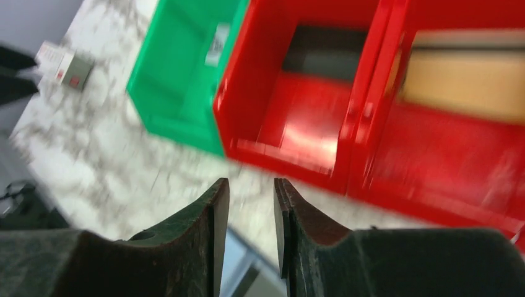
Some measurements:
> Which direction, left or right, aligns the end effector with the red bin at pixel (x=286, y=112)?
right
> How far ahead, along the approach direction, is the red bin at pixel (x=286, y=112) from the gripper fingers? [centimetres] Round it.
13
